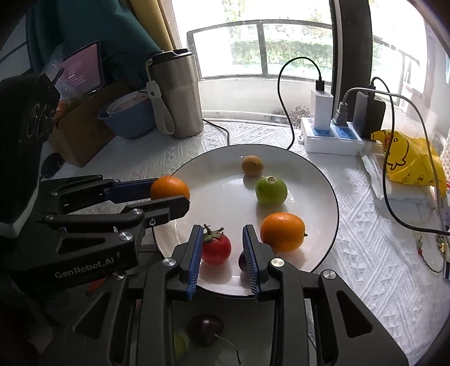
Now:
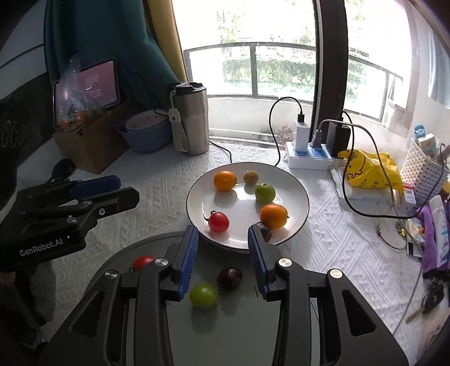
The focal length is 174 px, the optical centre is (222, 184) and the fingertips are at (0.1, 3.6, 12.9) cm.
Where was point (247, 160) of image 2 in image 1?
[250, 142]
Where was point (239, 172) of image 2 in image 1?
[237, 157]
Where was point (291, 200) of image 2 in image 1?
[310, 202]
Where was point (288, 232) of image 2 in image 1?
[306, 258]
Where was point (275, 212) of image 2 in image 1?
[286, 227]
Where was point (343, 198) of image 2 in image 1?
[382, 198]
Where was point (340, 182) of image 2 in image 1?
[376, 174]
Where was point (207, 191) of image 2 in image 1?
[193, 184]
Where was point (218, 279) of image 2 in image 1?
[189, 329]
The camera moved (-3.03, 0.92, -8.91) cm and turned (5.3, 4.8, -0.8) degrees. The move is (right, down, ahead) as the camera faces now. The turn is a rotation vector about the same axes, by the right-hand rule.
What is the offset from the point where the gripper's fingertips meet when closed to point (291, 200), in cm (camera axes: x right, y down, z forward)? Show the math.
Match in image 1: (310, 202)
Lens distortion: small
With the camera's turn undone = (310, 202) rotated by (-5.3, -4.8, 0.8) degrees = (293, 219)
Shift in y = 219 − 200 = 19 px
Pixels from centre = 219 − 184 = 35 px
Depth = (focal length × move down − pixels from centre × move ahead) ÷ shift = (174 × 0.92 − 35 × (-8.91)) ÷ 19 = (160.08 − (-311.85)) ÷ 19 = 471.93 ÷ 19 = 24.8 cm
Right of the camera ≈ 10.4 cm
Down from the camera ≈ 2.4 cm
Offset = (right, down, depth) − fingertips = (10.4, 2.4, 24.8) − (0.1, 3.6, 12.9) = (10.3, -1.2, 11.9) cm
Is that point where the fingertips would close? no
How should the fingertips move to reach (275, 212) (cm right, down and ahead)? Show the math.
Match in image 1: (286, 227)
Lens distortion: small
With the camera's turn undone = (286, 227) rotated by (-5.3, -4.8, 0.8) degrees = (271, 244)
Shift in y = 244 − 212 = 32 px
Pixels from centre = 244 − 184 = 60 px
Depth = (focal length × move down − pixels from centre × move ahead) ÷ shift = (174 × 0.92 − 60 × (-8.91)) ÷ 32 = (160.08 − (-534.6)) ÷ 32 = 694.68 ÷ 32 = 21.7 cm
Right of the camera ≈ 6.9 cm
Down from the camera ≈ 3.7 cm
Offset = (right, down, depth) − fingertips = (6.9, 3.7, 21.7) − (0.1, 3.6, 12.9) = (6.8, 0.1, 8.8) cm
Is that point where the fingertips would close? no
